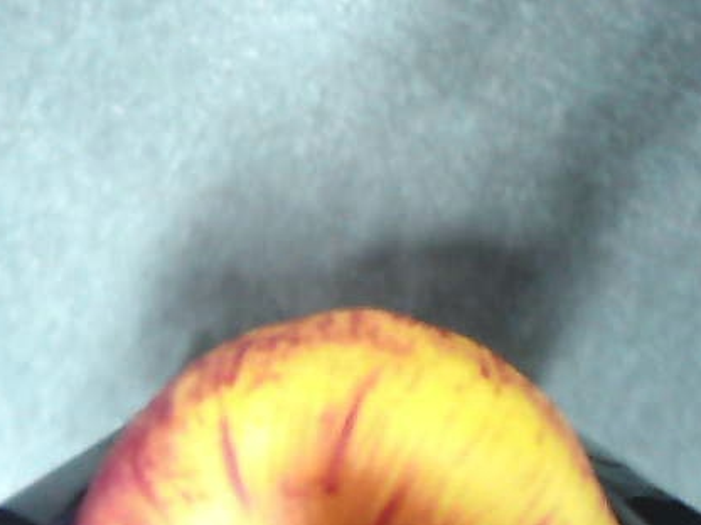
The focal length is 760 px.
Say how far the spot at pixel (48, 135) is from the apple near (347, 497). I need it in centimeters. Looks like 9.2 cm.
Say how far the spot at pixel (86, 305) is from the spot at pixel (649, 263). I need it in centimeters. Looks like 10.2 cm.
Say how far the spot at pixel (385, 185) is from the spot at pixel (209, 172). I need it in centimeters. Looks like 3.1 cm.
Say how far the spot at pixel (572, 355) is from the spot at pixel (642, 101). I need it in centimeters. Looks like 4.7 cm.
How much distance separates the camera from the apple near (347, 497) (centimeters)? It's about 7.4 cm away.
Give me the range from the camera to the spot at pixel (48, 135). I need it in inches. 5.3 in or so.
